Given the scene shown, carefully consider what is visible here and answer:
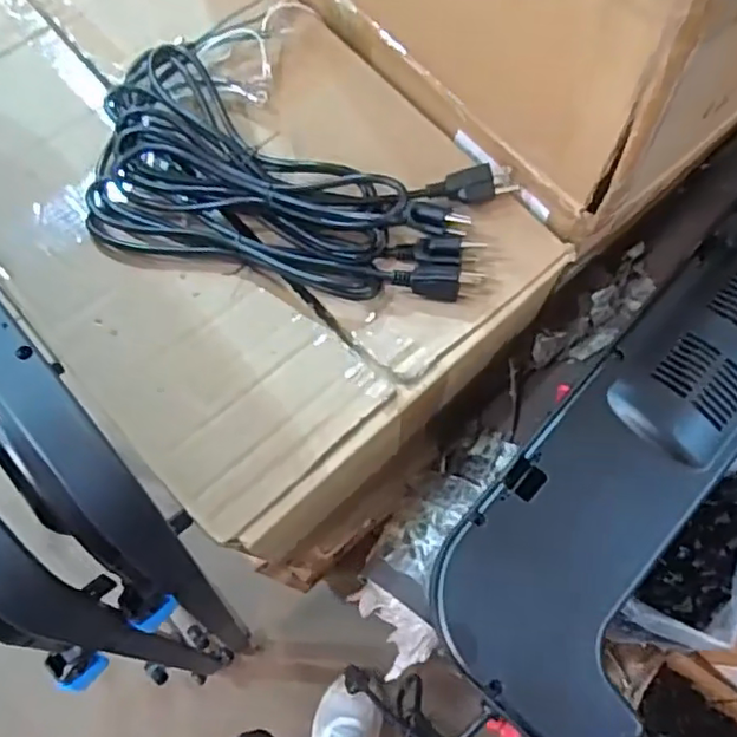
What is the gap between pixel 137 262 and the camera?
0.558 meters

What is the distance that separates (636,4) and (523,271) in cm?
20.2

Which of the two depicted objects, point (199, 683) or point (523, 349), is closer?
point (523, 349)

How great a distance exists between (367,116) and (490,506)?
32.8cm

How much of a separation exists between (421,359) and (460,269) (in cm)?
7.7

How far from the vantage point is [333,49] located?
2.002 ft

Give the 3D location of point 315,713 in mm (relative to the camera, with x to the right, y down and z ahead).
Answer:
(-94, 619, 1272)

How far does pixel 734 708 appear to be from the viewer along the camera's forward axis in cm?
65.2

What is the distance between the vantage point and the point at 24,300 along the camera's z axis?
527 millimetres

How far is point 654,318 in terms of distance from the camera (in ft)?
1.758

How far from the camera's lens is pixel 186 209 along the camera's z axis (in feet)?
1.876

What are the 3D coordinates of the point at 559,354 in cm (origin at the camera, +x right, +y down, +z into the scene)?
(15.4, -1.1, 58.0)

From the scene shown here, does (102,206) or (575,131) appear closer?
(575,131)

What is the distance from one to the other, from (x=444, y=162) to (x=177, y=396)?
0.279 metres

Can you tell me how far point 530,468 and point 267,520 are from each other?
0.614 ft

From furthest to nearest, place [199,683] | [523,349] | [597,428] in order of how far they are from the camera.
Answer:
[199,683] → [523,349] → [597,428]

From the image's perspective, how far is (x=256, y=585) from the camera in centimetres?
131.7

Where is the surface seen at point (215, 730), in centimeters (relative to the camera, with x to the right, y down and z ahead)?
(-26.4, 62.5, 122.2)

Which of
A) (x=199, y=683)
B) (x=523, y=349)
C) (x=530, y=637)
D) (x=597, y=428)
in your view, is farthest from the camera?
(x=199, y=683)

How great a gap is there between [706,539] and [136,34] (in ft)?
2.136

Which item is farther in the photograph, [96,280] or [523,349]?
[523,349]

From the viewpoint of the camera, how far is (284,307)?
554 millimetres

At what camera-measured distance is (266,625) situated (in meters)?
1.304
